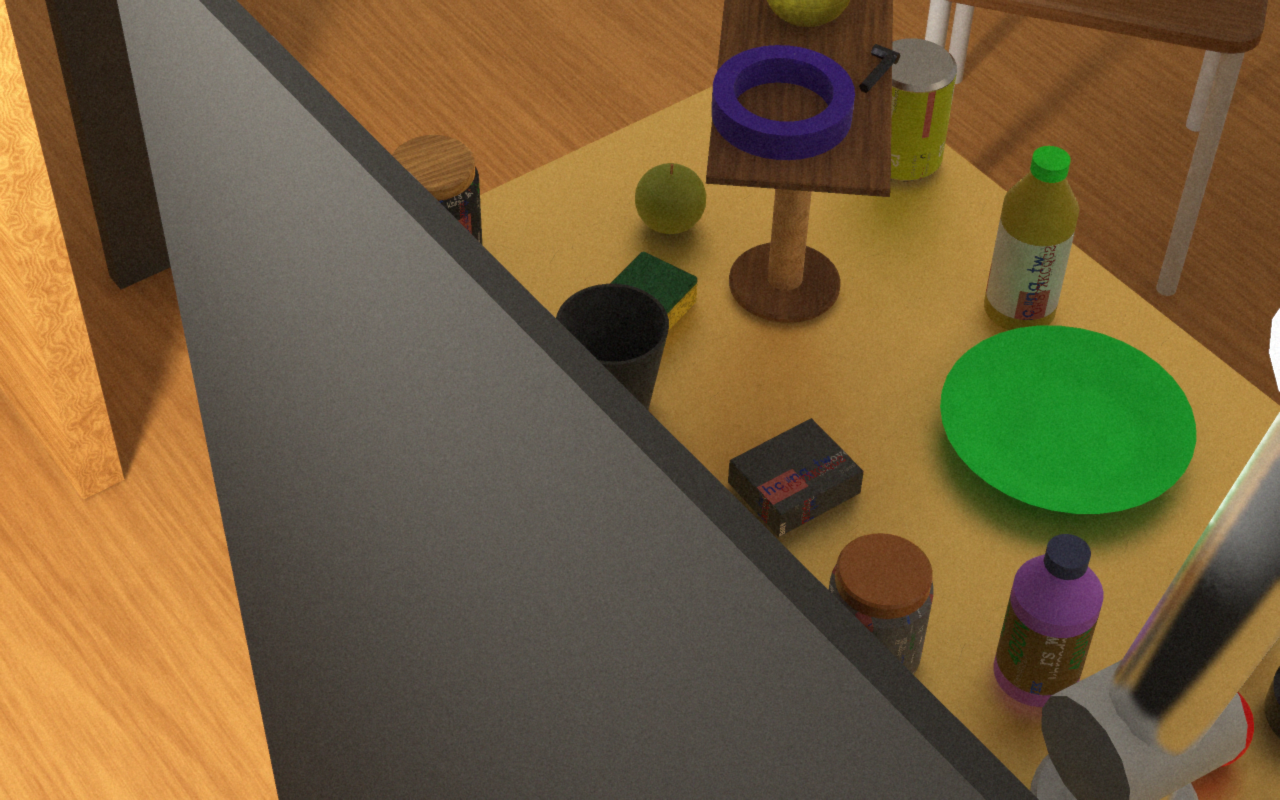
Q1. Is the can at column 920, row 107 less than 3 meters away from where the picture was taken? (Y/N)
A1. Y

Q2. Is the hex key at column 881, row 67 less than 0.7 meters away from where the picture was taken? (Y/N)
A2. N

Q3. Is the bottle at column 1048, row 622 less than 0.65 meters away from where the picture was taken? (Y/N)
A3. N

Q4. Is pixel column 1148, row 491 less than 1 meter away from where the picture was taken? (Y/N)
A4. N

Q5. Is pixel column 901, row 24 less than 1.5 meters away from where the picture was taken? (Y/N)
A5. N

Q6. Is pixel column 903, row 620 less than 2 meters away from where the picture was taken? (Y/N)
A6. Y

